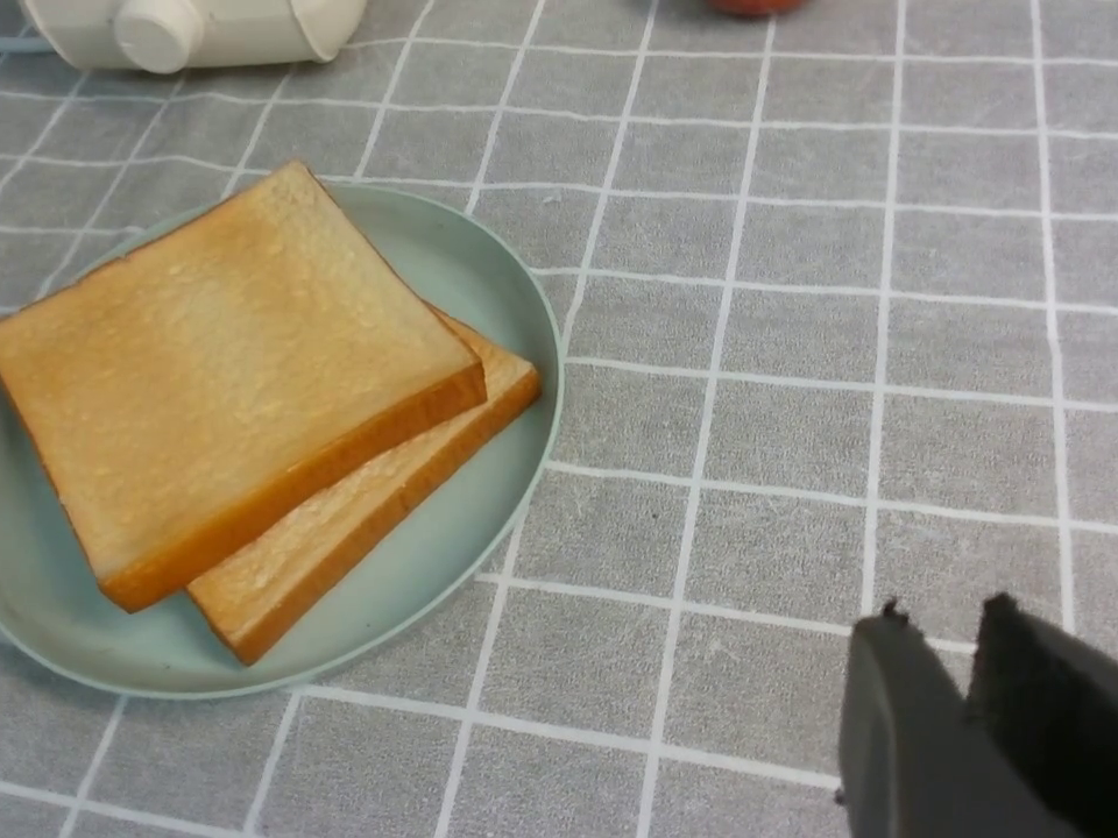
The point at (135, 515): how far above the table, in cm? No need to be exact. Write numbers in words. Five centimetres.
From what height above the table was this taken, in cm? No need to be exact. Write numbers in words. Twenty-six centimetres.
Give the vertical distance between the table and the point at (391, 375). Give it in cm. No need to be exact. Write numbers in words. Four centimetres.
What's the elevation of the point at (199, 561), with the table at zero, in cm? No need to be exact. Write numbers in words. Four centimetres.
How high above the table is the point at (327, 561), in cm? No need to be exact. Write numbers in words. Two centimetres.
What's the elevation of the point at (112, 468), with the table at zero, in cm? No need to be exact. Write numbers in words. Five centimetres.
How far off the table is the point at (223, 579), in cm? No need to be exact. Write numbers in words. Three centimetres.
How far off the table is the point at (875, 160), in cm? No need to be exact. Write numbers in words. Zero centimetres.
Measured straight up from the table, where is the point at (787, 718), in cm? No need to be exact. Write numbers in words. Zero centimetres.
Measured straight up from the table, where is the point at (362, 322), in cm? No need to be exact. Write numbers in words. Four centimetres.
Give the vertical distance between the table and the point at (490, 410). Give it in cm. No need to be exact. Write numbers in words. Two centimetres.
